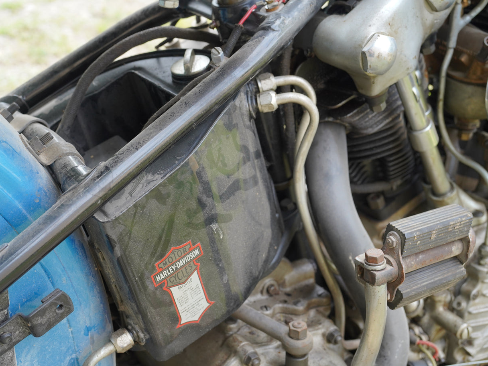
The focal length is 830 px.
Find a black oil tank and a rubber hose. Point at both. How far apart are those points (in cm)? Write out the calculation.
Black oil tank: pixel (190, 233), depth ≈ 78.0 cm
Rubber hose: pixel (118, 53), depth ≈ 86.5 cm
Offset across the image ≈ 20.0 cm
Depth offset = 86.5 - 78.0 = 8.5 cm
Straight-line distance = √(offset across the image² + depth offset²) = √(20.0² + 8.5²) = 21.7 cm
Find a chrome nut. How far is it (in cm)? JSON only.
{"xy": [378, 54], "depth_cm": 80.2}
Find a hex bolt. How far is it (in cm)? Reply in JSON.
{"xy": [299, 360], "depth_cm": 86.0}
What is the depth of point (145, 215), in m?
0.742
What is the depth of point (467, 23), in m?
0.958
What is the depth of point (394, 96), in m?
0.924
